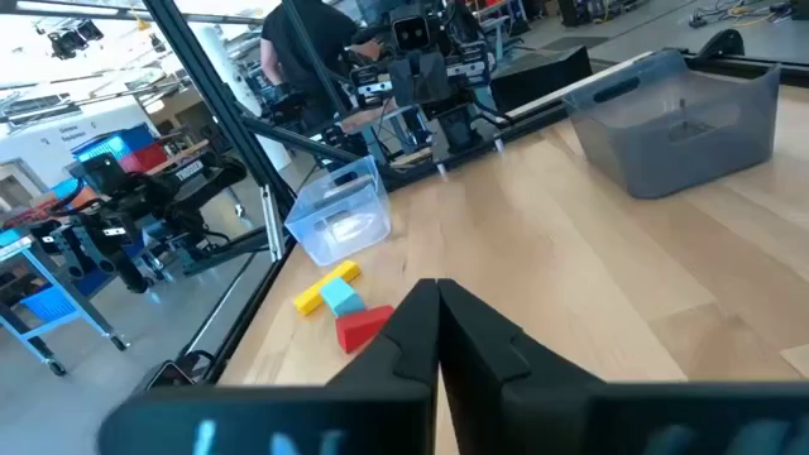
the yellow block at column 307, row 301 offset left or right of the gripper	12.7 cm left
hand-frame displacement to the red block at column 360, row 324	5.2 cm left; 17.5 cm down; 24.2 cm forward
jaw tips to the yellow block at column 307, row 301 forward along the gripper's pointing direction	33.5 cm
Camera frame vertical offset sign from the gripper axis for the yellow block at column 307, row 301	down
